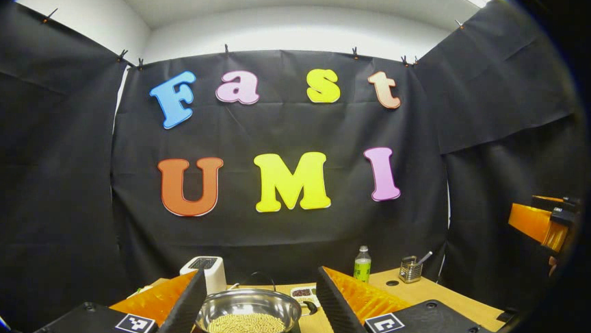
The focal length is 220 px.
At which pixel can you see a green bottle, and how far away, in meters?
[362,264], 0.634 meters

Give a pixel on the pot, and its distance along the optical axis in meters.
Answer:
[248, 315], 0.422 meters

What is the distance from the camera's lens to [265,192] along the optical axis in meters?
0.924

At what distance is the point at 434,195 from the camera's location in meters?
0.946

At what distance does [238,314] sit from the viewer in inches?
16.60

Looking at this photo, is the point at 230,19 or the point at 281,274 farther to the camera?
the point at 230,19

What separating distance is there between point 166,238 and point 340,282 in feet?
3.166

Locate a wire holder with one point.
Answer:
(410, 268)

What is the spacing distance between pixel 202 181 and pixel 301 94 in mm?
688

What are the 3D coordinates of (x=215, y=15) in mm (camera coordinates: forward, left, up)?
(1346, 603, 1476)

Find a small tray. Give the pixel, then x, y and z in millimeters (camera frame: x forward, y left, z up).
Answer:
(304, 294), at (617, -47, -480)

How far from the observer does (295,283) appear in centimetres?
83.6

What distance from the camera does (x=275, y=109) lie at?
1026mm

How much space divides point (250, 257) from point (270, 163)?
0.478 meters

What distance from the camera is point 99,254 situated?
1.940 ft

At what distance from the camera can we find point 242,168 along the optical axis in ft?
3.098

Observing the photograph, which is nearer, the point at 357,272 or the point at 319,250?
the point at 357,272

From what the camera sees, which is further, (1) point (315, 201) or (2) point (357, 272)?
(1) point (315, 201)

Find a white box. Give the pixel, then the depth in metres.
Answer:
(211,271), 0.551 metres

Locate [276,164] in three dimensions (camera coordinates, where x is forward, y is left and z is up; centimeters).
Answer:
(96.4, 8.5, 1.2)

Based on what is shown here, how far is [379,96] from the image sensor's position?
42.38 inches

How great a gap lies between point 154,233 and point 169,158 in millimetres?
415
